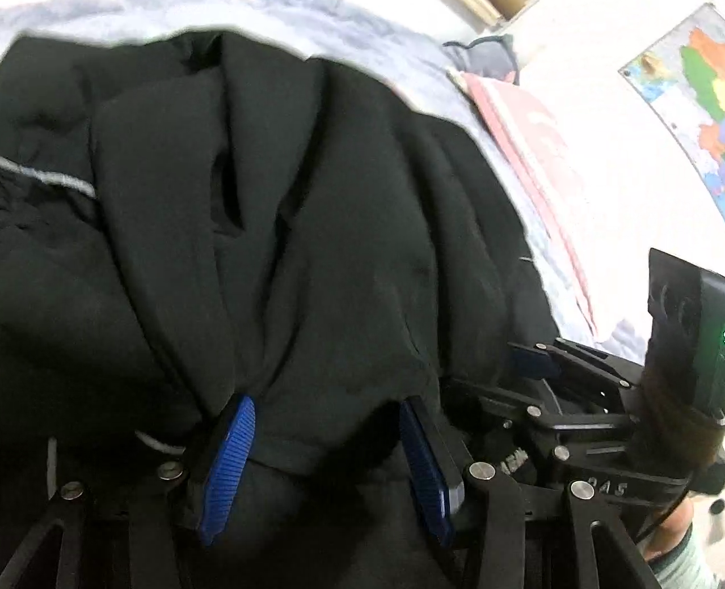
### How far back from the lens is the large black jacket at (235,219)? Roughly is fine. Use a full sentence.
Measured from the camera, the large black jacket at (235,219) is 13 centimeters away.

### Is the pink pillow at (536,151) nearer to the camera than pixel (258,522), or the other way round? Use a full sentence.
Between pixel (258,522) and the pink pillow at (536,151), the one that comes first in depth is pixel (258,522).

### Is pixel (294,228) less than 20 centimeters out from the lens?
yes

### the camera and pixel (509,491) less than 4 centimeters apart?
no

